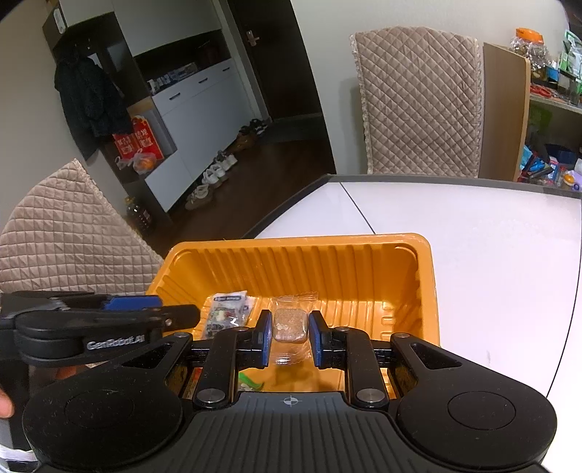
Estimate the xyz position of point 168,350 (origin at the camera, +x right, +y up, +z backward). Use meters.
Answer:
(-0.041, -0.033, -0.080)

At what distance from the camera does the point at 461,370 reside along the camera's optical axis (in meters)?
0.060

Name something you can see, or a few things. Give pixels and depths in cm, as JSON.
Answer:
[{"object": "packet", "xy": [226, 314], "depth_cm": 27.0}, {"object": "white table", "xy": [490, 233], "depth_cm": 27.1}]

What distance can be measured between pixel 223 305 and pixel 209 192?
191.0cm

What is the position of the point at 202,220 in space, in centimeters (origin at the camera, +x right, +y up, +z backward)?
(-64.4, 22.1, -187.8)

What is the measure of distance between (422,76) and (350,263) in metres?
0.823

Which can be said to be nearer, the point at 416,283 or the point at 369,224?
the point at 416,283

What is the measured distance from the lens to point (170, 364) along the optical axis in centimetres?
6.8

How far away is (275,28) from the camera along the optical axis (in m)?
2.025

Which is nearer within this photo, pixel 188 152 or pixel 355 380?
pixel 355 380

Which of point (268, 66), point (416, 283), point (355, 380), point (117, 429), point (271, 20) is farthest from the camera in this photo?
point (268, 66)

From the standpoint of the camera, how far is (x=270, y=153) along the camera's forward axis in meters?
2.310

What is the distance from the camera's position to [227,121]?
2.388 m

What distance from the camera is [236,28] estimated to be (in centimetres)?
210.2

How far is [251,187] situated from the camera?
78.40 inches

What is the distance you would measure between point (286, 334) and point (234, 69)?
2989 millimetres

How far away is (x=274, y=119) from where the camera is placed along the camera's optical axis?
2887 millimetres

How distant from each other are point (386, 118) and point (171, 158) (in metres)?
1.655
